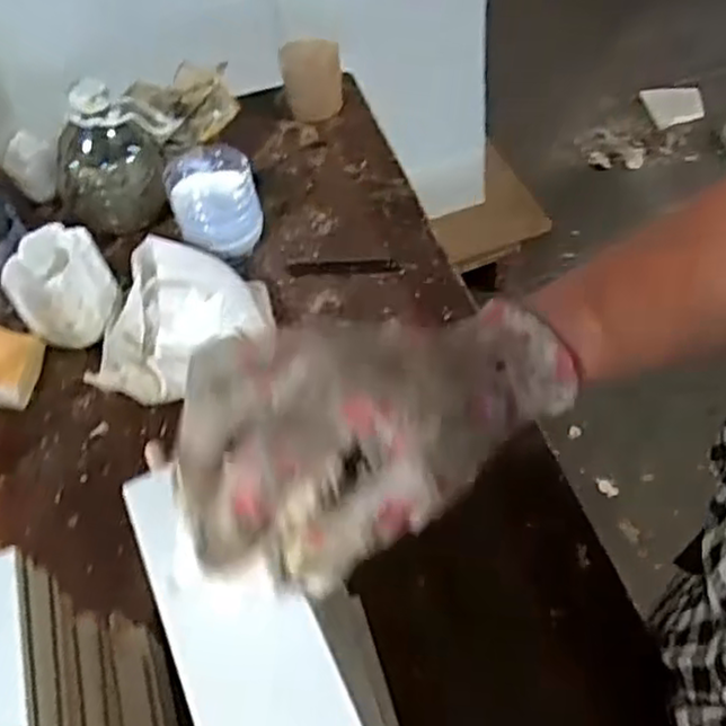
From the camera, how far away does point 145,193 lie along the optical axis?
0.736 meters

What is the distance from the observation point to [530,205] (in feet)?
5.349

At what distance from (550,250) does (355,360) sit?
4.790 ft

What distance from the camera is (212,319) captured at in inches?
25.64

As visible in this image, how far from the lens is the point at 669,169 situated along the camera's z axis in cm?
177.6

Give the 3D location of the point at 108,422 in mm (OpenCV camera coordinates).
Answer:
(-193, 45, 617)

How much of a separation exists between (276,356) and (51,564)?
35.3 cm

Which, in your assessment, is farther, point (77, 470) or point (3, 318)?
point (3, 318)

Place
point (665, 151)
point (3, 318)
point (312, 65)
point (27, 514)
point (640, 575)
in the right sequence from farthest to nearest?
point (665, 151)
point (640, 575)
point (312, 65)
point (3, 318)
point (27, 514)

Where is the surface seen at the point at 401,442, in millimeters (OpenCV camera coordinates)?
(13, 27, 276)

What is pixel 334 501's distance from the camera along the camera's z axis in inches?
11.38

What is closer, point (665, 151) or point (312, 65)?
point (312, 65)

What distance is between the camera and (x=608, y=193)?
1745 millimetres

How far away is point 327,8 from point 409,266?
0.994m

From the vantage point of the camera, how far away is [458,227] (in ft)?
5.177

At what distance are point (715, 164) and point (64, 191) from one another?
4.852 feet

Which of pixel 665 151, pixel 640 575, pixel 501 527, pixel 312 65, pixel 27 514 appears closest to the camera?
pixel 501 527

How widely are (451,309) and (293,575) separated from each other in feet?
1.333

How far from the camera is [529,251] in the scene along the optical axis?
164.6 centimetres

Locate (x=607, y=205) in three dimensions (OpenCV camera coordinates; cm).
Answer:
(51.9, -33.4, 172.5)

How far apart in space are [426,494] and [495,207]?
1.395 meters

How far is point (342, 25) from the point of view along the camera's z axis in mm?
1542

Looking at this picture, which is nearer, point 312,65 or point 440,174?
point 312,65
